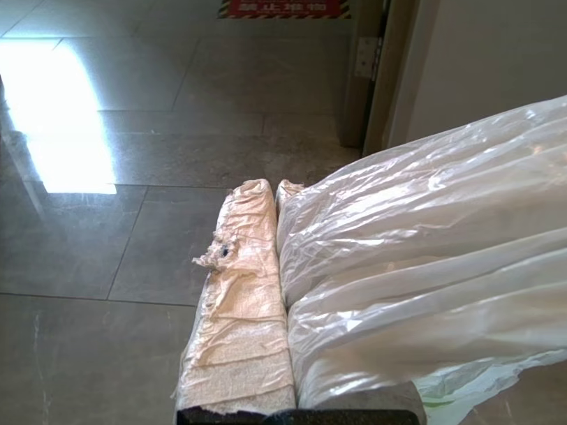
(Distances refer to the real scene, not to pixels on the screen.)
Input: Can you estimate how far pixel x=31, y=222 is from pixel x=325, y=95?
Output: 992 millimeters
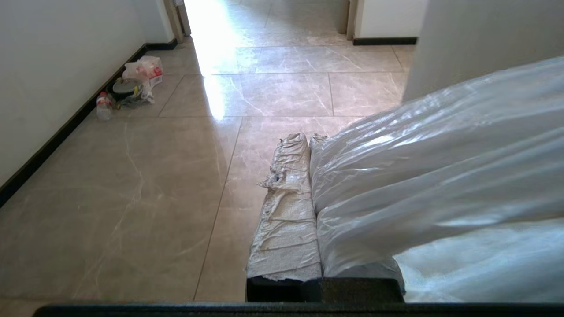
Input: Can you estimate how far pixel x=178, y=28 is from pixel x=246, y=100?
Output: 960 millimeters
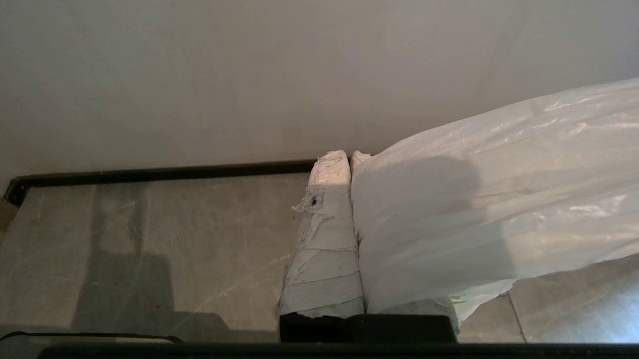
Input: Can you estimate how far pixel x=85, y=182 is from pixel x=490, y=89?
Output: 1060 millimeters
